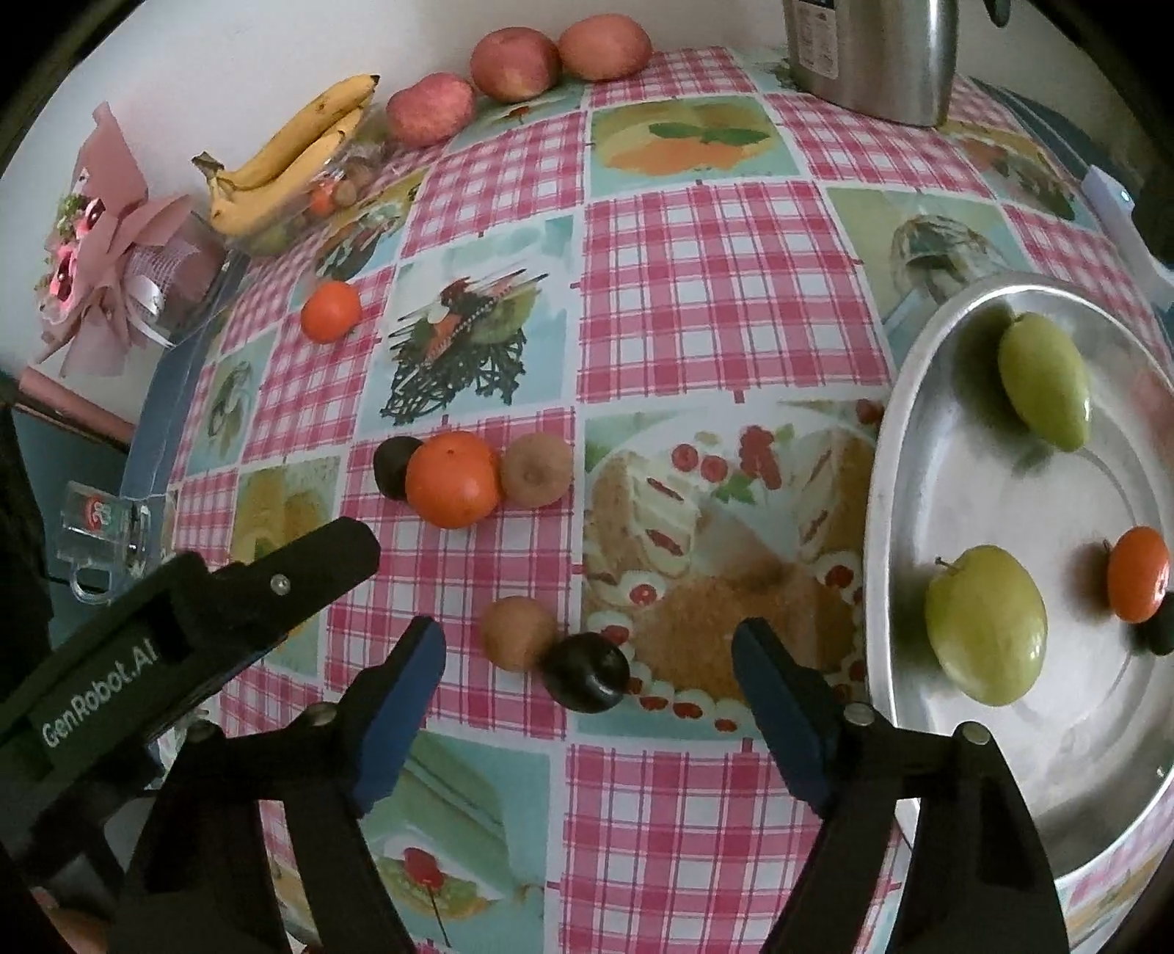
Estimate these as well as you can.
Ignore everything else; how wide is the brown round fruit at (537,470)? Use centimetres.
2.4 cm.
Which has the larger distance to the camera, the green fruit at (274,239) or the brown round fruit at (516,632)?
The green fruit.
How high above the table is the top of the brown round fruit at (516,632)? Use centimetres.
2.2 cm.
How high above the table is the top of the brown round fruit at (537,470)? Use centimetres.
2.0 cm.
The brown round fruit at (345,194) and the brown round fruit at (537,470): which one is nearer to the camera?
The brown round fruit at (537,470).
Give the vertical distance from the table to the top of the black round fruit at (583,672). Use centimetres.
2.2 cm.
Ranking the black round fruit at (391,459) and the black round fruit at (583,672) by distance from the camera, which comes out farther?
The black round fruit at (391,459).
